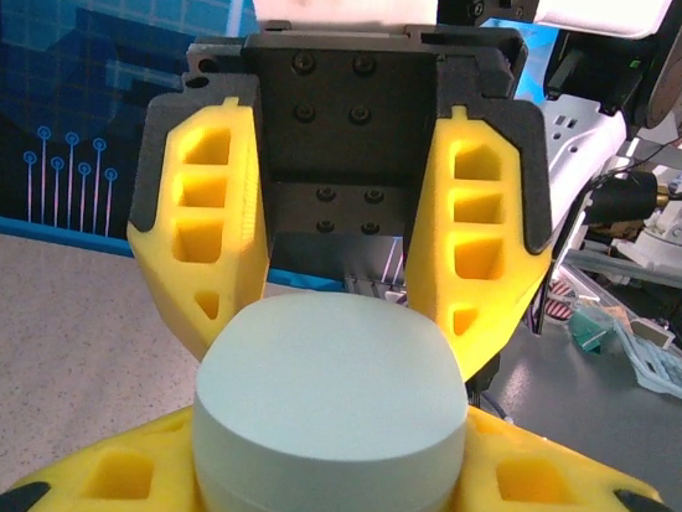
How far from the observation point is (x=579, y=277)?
958mm

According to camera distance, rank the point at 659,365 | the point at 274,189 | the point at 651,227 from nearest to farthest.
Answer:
the point at 274,189
the point at 659,365
the point at 651,227

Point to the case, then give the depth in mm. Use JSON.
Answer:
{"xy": [331, 383], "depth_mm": 66}

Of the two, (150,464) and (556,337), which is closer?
(150,464)

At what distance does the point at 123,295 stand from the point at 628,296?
1.245 metres

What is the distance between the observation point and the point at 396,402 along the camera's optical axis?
0.064m

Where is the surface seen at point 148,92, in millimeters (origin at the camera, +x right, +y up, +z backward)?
(-256, 218, -630)

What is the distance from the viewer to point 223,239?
0.103 m

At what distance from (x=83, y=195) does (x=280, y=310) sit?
0.700m

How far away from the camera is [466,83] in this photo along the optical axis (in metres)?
0.118

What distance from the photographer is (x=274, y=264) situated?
744mm

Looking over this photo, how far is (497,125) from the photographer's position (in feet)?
0.373

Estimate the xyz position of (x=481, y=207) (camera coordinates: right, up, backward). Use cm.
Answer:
(3.2, 1.1, -11.0)

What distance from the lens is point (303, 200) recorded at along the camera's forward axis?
0.161 metres

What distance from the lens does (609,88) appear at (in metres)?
0.388

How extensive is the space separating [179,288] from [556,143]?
380 millimetres

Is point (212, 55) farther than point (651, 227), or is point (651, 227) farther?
point (651, 227)

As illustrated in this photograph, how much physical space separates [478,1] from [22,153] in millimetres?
664
